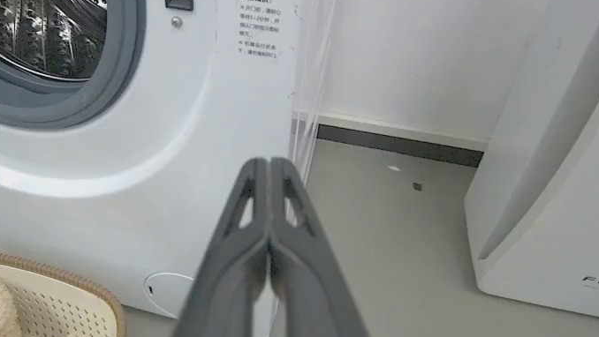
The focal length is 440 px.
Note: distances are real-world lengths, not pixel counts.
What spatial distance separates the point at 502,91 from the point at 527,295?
1.234ft

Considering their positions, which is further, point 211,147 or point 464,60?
point 464,60

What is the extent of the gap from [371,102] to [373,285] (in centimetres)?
38.7

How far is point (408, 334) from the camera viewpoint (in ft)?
2.16

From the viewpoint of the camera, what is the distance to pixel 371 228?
2.660 feet

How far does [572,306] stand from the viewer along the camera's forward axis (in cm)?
68.5

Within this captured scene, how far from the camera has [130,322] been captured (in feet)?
2.03

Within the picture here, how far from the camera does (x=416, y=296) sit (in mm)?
708

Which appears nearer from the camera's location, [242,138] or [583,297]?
[242,138]

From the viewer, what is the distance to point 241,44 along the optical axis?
0.32 metres

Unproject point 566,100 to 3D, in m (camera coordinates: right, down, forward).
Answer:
(0.305, -0.080, 0.518)

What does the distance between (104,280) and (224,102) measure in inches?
14.17

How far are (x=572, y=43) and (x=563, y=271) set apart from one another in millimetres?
317

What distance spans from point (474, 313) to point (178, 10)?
62.2cm

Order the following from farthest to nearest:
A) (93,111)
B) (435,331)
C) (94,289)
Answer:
(435,331)
(94,289)
(93,111)

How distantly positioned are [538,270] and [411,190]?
0.961ft

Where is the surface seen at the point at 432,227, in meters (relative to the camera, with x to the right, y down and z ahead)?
(0.242, 0.107, 0.828)

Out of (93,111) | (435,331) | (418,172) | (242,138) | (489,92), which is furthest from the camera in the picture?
(418,172)

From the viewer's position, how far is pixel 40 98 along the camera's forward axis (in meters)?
0.45

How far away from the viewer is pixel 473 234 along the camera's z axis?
75.8 cm

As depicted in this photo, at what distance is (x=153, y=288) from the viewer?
554 millimetres

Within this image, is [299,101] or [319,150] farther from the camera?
[319,150]

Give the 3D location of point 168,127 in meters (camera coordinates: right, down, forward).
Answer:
(-0.125, -0.040, 0.402)
